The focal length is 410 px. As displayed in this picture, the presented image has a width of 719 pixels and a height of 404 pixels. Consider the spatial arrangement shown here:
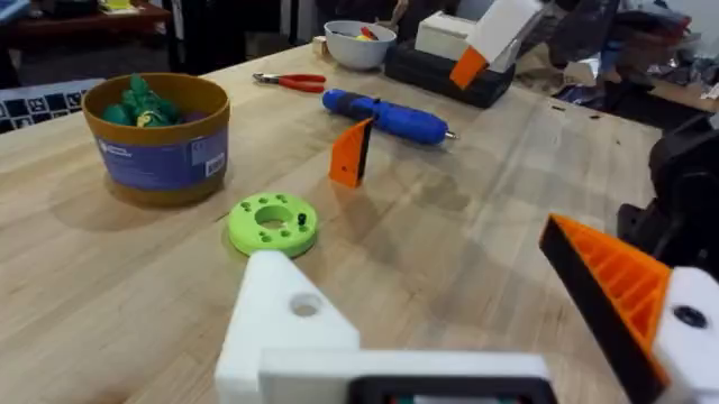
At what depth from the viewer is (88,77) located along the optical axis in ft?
9.395

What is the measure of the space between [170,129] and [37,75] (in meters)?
3.220

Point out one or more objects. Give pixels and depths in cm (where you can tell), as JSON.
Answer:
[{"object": "bare white holder", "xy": [285, 326]}, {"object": "bucket", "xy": [157, 134], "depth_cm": 36.9}]

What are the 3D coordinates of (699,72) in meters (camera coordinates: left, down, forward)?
(-1.193, -0.466, 1.423)

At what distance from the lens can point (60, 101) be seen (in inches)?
51.89

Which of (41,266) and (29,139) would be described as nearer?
(41,266)

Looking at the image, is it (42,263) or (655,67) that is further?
(655,67)

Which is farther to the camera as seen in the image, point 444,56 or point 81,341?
point 444,56

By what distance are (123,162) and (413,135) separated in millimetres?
385

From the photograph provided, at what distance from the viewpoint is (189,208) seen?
1.430ft

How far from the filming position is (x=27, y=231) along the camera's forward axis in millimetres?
380

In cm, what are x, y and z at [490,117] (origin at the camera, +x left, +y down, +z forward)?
(-24.6, -16.3, 75.0)

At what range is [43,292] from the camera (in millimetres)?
329

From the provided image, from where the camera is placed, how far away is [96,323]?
31.2 centimetres

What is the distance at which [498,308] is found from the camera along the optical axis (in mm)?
379

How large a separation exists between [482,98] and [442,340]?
21.78 inches

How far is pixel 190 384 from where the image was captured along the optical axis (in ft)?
0.934

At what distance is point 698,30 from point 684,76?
0.304m
